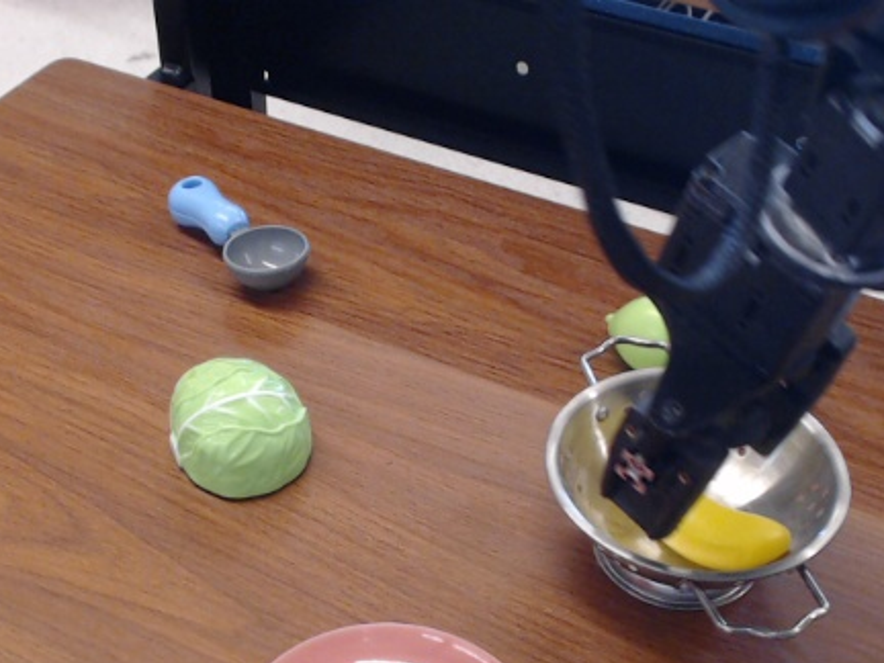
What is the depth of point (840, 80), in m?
0.284
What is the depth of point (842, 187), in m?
0.291
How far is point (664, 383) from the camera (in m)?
0.332
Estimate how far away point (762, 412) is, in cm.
39.9
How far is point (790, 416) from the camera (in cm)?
39.1
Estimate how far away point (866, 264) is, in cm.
30.0
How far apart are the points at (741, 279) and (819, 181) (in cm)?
3.4
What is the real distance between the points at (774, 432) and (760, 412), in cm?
0.8
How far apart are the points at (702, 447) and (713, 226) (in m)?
0.059
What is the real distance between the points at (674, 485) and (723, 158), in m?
0.089
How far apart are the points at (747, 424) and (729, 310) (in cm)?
8.4
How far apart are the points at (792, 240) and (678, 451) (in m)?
0.064
